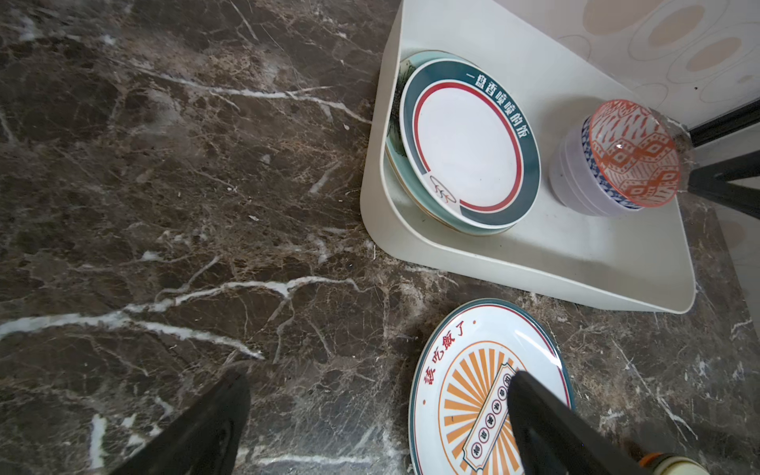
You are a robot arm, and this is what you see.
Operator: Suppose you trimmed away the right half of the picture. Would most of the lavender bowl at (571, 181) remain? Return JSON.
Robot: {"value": "no"}
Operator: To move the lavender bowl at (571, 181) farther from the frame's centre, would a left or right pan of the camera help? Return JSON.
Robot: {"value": "left"}
